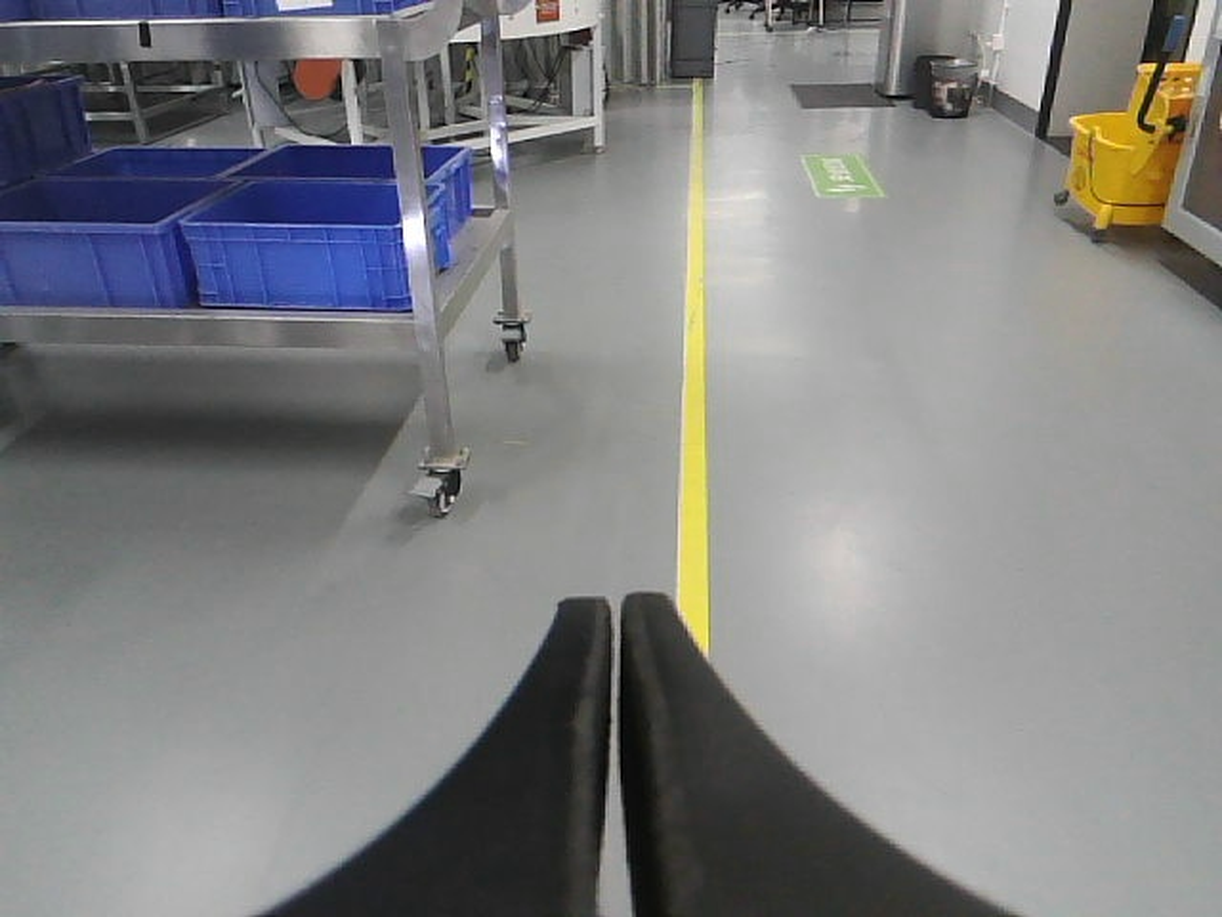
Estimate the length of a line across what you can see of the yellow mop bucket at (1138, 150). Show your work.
Real size ≈ 35.4 cm
Edges: (1074, 134), (1177, 160)
Apparent size = √((1177 − 1074)² + (160 − 134)²) = 106 px
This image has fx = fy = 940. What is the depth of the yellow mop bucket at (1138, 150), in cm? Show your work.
Distance = focal length × real size / apparent size = 940 × 35.4 / 106 = 313.9 cm
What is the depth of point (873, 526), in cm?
176.0
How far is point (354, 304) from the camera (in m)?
1.76
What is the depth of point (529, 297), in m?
2.86
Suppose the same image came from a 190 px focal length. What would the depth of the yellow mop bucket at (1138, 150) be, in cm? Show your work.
Distance = focal length × real size / apparent size = 190 × 35.4 / 106 = 63.5 cm
